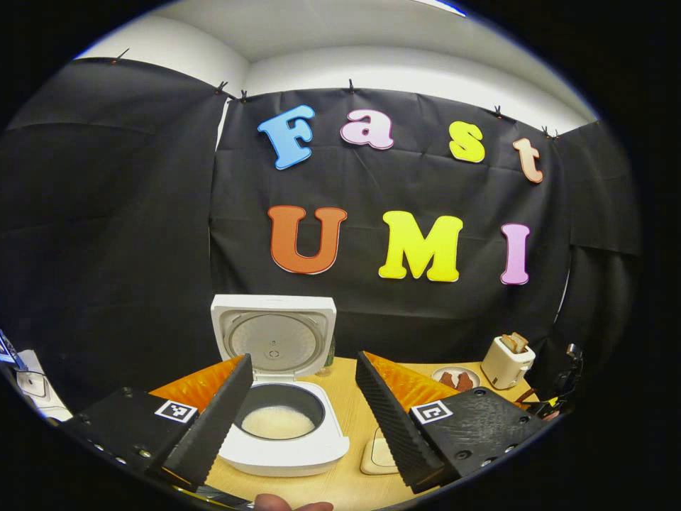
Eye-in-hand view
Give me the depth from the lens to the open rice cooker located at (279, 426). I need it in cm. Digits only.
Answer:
35.2
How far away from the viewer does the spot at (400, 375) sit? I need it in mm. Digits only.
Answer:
108
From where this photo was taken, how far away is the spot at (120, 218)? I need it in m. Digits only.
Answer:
0.449
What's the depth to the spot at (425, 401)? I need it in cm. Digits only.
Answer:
7.9
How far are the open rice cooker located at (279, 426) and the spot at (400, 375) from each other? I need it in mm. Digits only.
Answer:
458
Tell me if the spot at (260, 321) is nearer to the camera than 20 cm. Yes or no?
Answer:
No.
